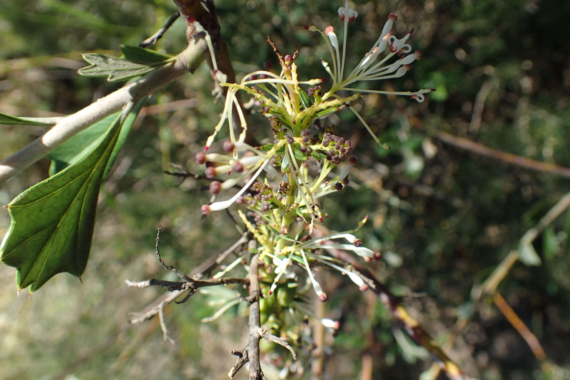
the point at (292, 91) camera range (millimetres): 101
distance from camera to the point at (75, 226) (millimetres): 119
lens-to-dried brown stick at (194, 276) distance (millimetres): 123
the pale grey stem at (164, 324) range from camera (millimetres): 123
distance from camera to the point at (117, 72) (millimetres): 112
